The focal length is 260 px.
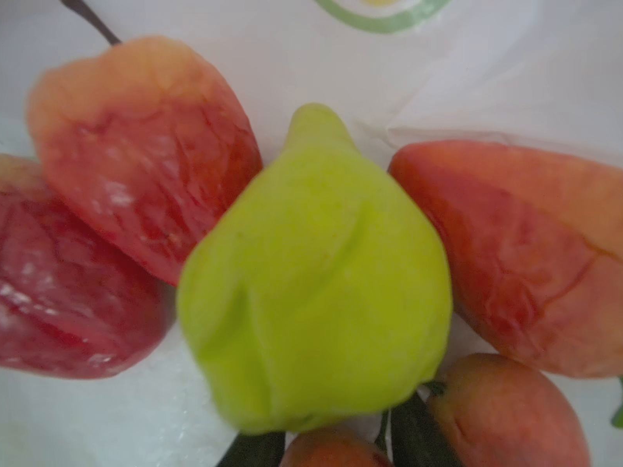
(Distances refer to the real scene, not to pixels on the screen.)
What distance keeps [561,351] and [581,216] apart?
3.1cm

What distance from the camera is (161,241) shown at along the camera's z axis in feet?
0.23

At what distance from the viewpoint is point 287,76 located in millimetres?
117

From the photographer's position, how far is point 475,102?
11.1cm

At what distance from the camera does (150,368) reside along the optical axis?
0.335 ft

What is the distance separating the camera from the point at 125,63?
70mm

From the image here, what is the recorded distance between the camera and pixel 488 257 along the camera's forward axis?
0.07m

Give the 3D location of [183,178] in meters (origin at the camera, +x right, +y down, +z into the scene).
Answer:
(-0.032, -0.013, 0.066)

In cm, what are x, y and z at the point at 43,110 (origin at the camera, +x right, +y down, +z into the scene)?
(-6.6, -2.8, 6.8)

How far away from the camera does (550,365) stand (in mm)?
64

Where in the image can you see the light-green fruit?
(318,274)

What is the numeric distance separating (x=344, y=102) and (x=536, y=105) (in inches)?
3.23

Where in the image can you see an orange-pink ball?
[508,412]

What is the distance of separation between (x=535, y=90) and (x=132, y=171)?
15.4cm

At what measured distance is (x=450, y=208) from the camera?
0.238ft

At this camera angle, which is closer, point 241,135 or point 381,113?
point 241,135

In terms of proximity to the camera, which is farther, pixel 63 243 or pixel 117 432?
pixel 117 432

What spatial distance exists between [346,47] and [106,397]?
167 millimetres
